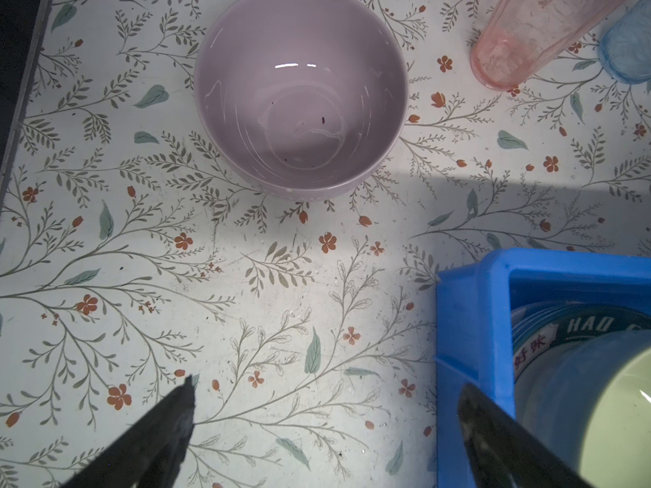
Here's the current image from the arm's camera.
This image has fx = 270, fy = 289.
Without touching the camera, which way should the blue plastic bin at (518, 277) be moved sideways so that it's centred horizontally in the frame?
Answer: Left.
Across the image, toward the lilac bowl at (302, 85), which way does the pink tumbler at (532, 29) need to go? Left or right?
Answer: Left.
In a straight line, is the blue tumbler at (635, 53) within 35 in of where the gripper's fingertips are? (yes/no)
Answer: Yes.
